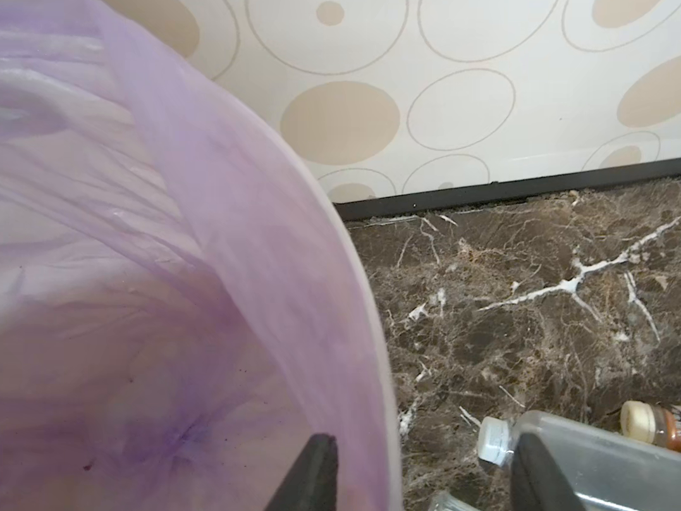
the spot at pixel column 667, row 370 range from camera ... 369 millimetres
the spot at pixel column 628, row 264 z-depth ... 406 millimetres
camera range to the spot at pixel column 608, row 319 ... 390 millimetres
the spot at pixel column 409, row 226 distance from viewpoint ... 443 millimetres
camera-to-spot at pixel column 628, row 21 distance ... 287 millimetres
